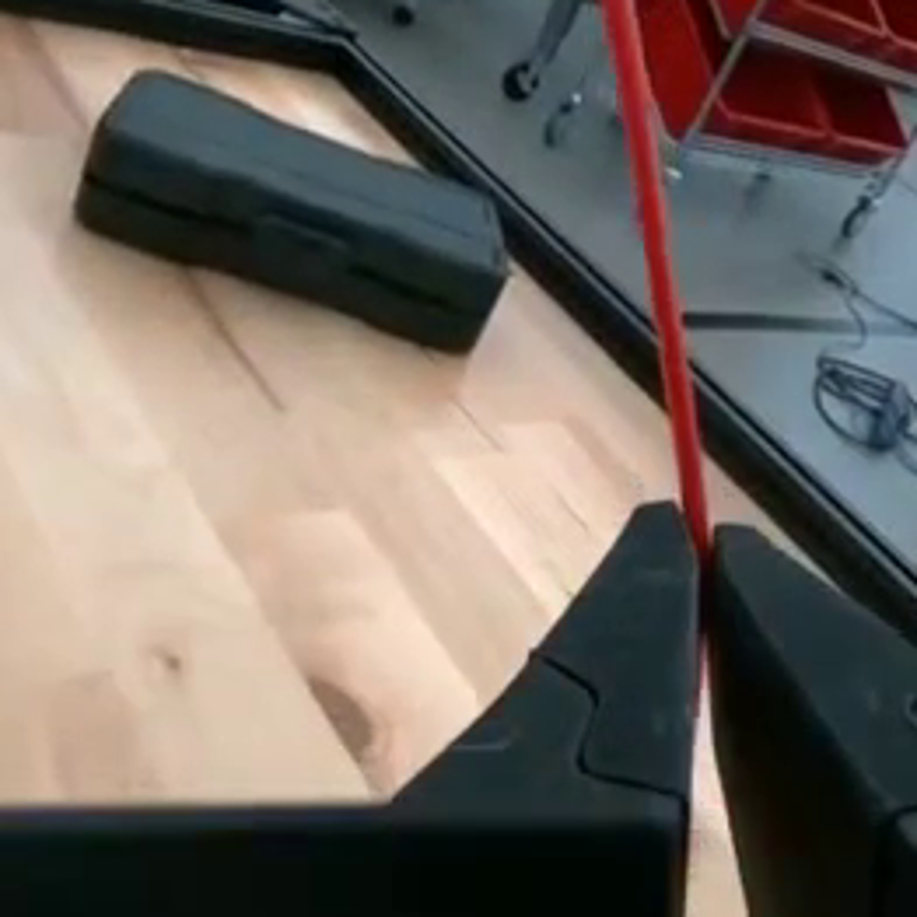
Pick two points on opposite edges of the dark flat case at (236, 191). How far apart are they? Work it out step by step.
Physical size ≈ 15.3 cm
Edges: (92, 137), (498, 289)
Size in the image = √((498 - 92)² + (289 - 137)²) = 434 px
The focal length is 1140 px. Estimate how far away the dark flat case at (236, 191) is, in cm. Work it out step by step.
Depth = focal length × physical size / size in the image = 1140 × 15.3 / 434 = 40.2 cm
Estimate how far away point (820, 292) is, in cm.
332.4
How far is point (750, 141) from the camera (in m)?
3.265
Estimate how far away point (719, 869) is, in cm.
29.2
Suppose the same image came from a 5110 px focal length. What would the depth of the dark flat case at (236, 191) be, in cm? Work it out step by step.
Depth = focal length × physical size / size in the image = 5110 × 15.3 / 434 = 180.1 cm
